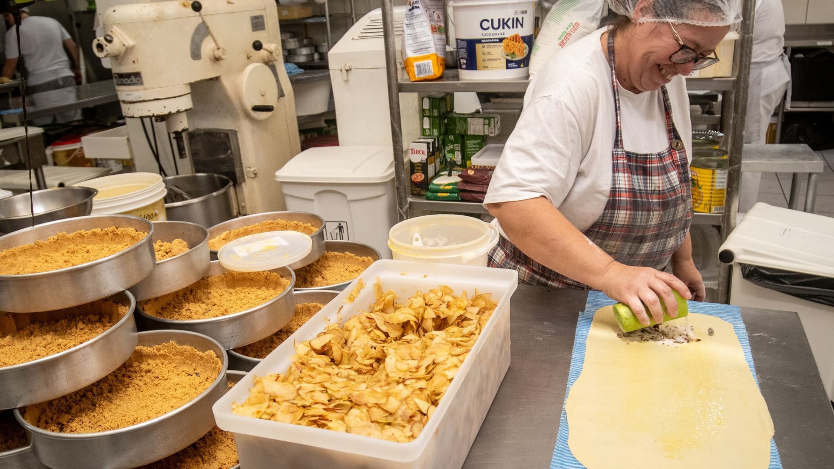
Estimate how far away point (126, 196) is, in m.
1.848
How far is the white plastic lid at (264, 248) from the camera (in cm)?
145.8
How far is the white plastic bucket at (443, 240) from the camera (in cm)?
129.8
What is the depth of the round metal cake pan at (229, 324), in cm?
128.9
